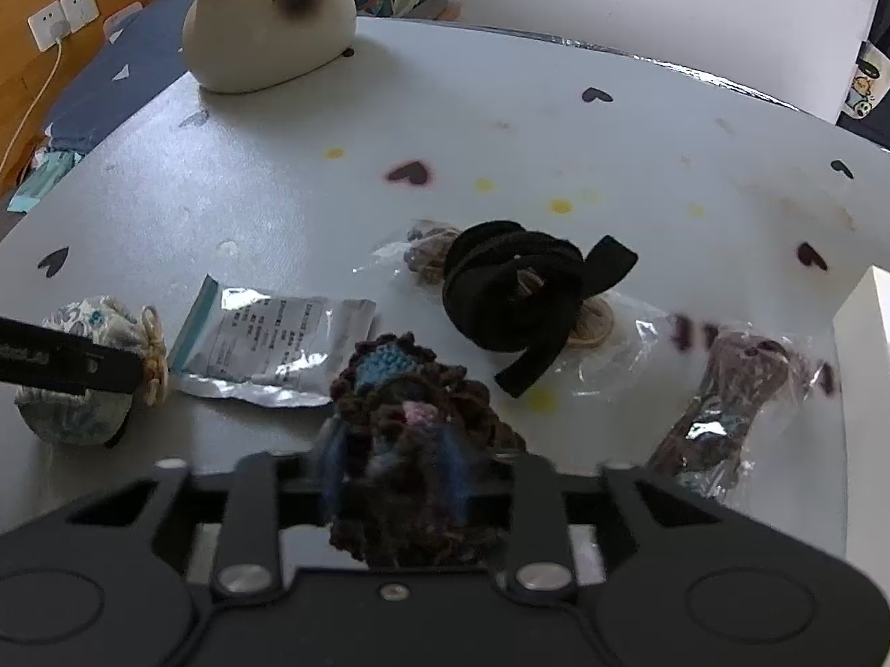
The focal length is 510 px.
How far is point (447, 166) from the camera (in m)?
0.341
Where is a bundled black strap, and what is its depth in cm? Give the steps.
Position in the image: (503, 317)
Edges: (463, 232), (575, 326)
Size in pixels = √((575 − 463)² + (326 − 232)²) = 146 px
Physical size ≈ 6.7 cm
Distance from the camera = focal length × physical size / size in pixels = 510 × 6.7 / 146 = 23.4 cm
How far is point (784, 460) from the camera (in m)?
0.191
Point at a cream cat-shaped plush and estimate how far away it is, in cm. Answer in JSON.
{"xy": [260, 30], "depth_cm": 39.2}
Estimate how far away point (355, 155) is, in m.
0.356
